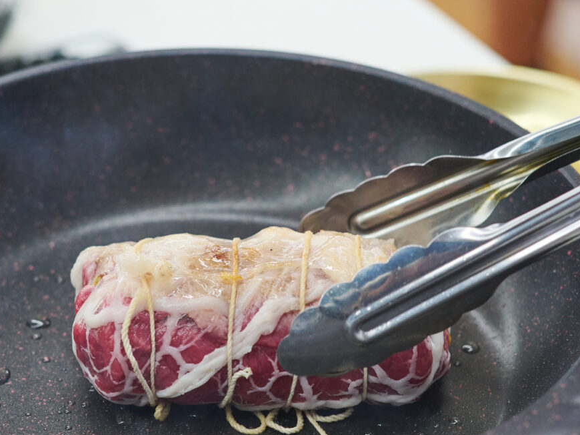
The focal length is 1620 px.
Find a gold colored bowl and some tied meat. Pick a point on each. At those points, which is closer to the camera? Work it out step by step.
Gold colored bowl: at (552, 109), depth ≈ 75.6 cm
Tied meat: at (223, 301), depth ≈ 59.7 cm
Compare the depths: 59.7 < 75.6
Closer to the camera: tied meat
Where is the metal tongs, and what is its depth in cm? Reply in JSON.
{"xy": [507, 244], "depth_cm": 52.0}
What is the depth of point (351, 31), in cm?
85.2
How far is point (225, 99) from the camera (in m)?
0.699
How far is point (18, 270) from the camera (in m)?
0.665
